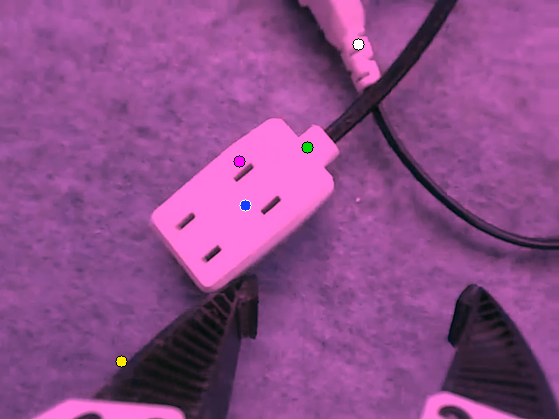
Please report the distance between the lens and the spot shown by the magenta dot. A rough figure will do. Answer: The spot shown by the magenta dot sits about 108 mm away.
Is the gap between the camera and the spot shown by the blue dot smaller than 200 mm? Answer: Yep
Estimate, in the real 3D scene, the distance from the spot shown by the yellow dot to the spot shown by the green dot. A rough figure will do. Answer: Best guess: 92 mm.
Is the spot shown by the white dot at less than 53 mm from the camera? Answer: Nope
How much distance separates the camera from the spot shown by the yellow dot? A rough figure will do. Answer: Its depth is about 130 mm.
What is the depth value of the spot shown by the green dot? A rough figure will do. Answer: Estimated at 108 mm.
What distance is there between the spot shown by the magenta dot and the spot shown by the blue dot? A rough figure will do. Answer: Just about 12 mm.
